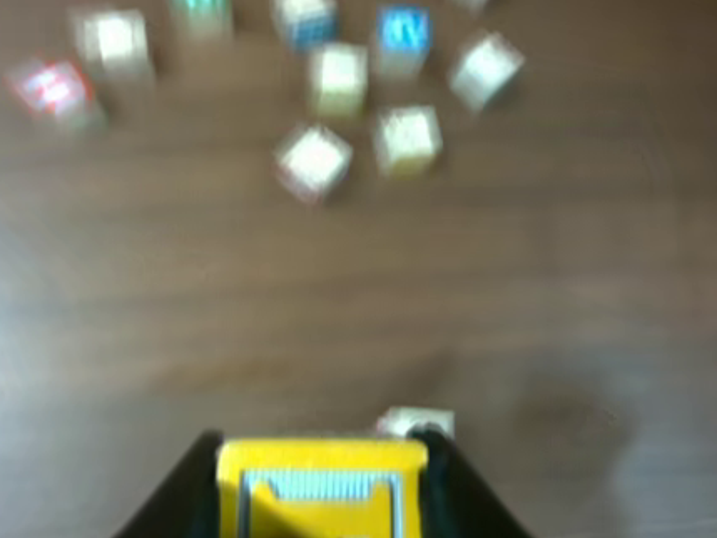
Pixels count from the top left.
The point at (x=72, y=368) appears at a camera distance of 0.31 m.
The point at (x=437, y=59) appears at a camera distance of 0.41 m.
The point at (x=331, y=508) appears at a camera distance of 0.08 m.
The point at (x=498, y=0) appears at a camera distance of 0.43 m.
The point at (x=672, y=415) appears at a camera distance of 0.37 m.
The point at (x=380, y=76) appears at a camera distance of 0.40 m.
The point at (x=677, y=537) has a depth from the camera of 0.35 m.
